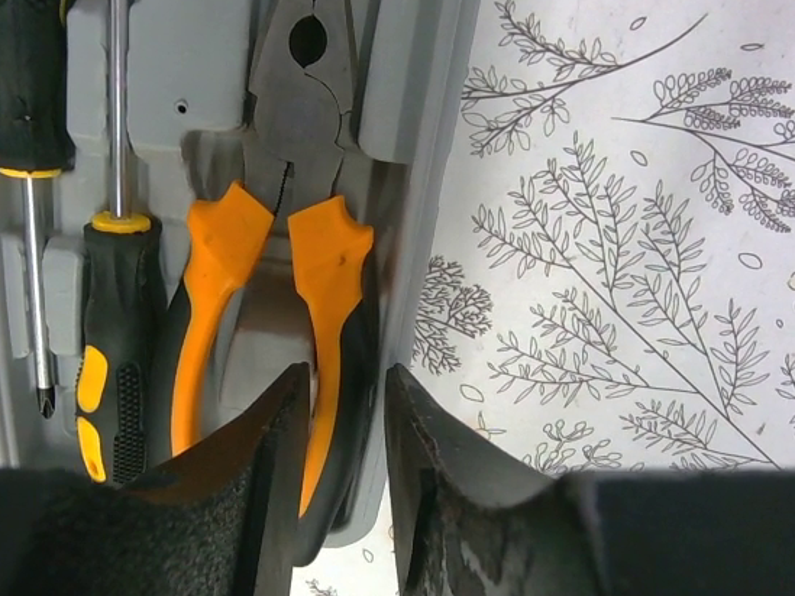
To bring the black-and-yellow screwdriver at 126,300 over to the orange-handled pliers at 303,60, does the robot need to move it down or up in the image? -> up
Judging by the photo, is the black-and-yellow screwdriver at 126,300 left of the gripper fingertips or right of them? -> left
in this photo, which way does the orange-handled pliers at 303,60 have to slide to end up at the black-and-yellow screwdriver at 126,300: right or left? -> left
